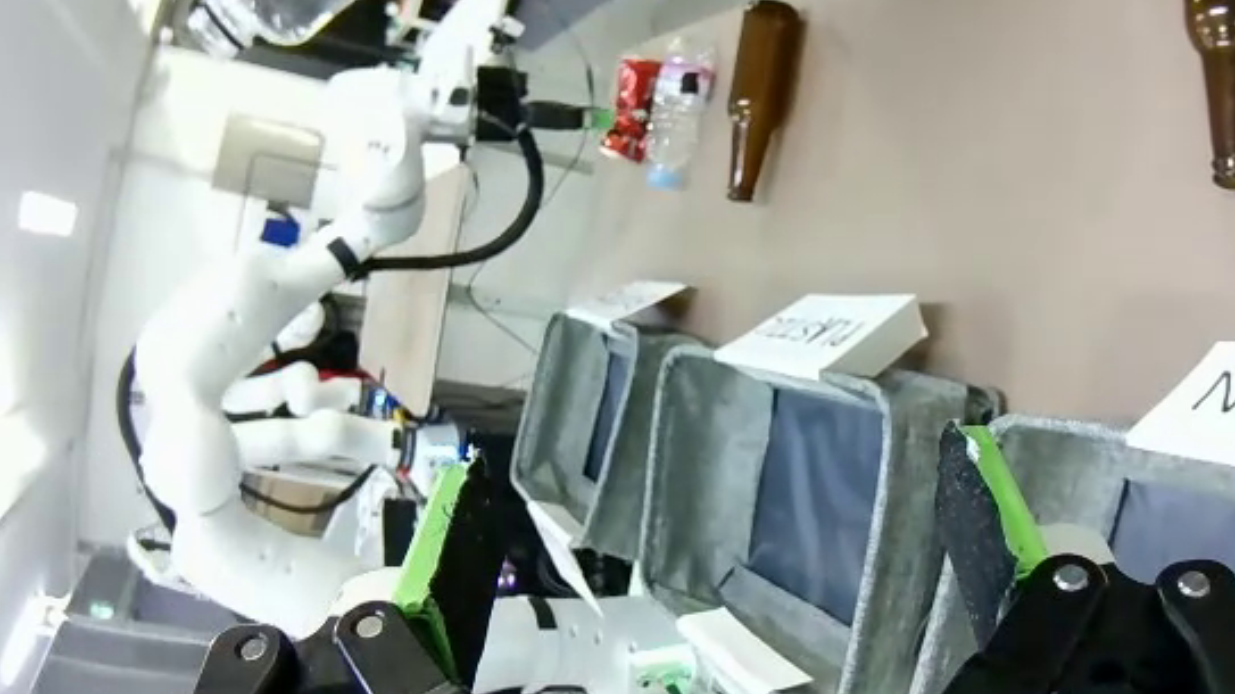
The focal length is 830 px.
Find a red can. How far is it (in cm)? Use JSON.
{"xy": [624, 142], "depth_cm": 103.2}
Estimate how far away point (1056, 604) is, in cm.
8.8
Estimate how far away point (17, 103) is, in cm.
288.4
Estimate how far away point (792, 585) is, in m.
0.618
